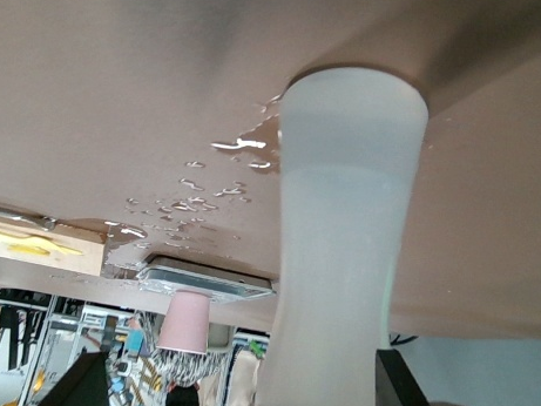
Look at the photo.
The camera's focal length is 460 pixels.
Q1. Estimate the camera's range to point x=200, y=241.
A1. 55.0 centimetres

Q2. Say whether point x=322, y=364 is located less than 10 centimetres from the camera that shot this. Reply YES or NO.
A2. NO

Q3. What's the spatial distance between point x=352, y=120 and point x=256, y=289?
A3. 54.9 centimetres

